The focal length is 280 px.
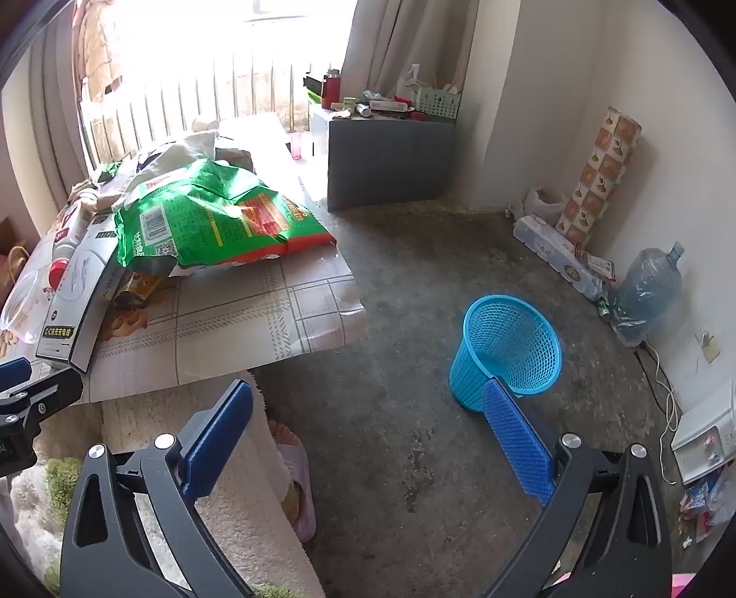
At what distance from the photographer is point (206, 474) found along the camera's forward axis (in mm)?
64

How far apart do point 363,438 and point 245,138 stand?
2.389 ft

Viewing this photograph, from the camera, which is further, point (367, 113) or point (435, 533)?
point (367, 113)

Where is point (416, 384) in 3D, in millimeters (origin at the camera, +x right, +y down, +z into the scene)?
(128, 203, 692)

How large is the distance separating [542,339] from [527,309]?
0.08 m

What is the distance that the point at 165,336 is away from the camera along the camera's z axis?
0.614 feet

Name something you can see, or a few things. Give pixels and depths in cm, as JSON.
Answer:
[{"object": "bin", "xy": [506, 349], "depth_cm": 66.6}]

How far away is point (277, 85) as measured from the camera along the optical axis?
1.61m

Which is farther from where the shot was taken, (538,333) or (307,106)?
(307,106)

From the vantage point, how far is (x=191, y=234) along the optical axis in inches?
7.16

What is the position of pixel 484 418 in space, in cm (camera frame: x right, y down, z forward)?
(30.3, 29.1, 63.7)

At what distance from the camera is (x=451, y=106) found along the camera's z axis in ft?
3.16

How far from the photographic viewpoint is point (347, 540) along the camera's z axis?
0.44 metres

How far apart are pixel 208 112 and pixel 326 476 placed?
7.959 ft

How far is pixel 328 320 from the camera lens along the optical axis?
0.702 feet

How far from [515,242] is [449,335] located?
683mm

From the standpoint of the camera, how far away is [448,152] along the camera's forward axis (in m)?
1.10

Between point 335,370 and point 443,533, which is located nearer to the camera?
point 443,533
